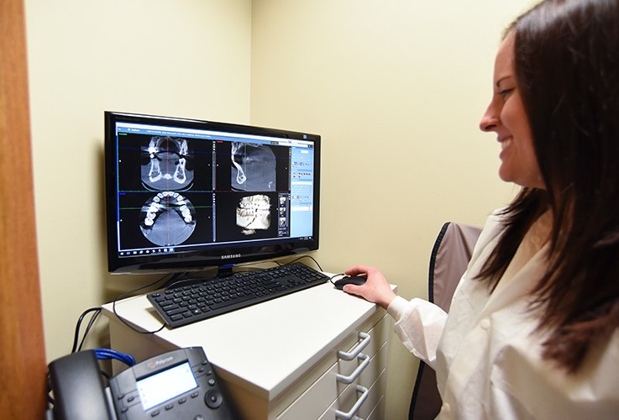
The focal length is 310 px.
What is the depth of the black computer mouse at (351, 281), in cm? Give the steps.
Edge pixels: (334, 285), (366, 277)
Real size ≈ 11.4 cm
Apparent size = √((366 - 334)² + (285 - 277)²) = 33 px
Distance = focal length · real size / apparent size = 310 · 11.4 / 33 = 107.1 cm
